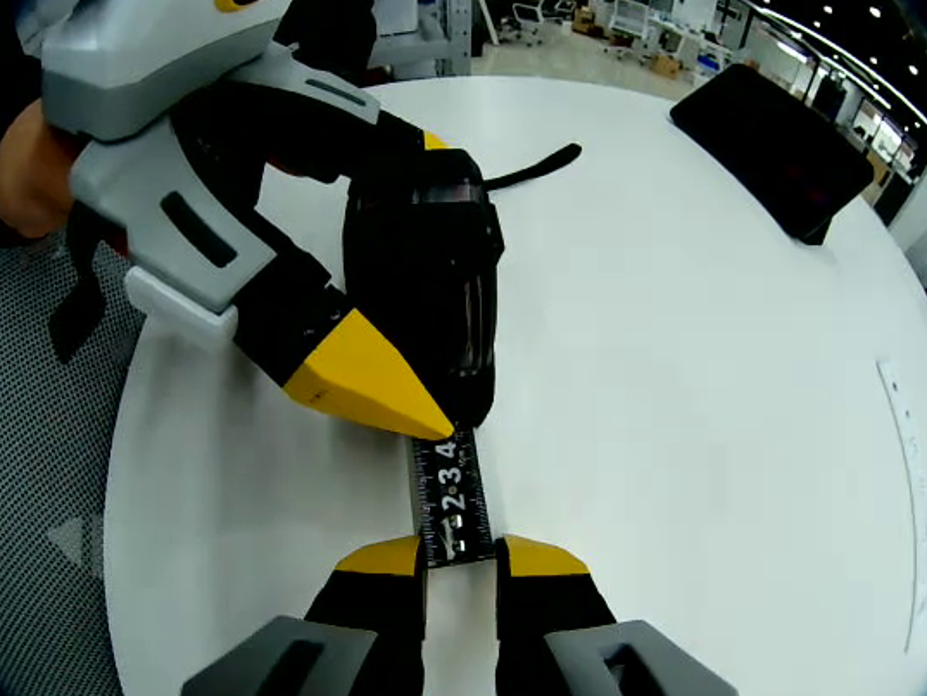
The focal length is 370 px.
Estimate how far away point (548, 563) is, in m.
0.085
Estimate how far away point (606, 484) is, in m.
0.135
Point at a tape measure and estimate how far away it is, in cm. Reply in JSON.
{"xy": [446, 474], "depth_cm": 11.8}
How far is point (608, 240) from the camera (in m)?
0.197
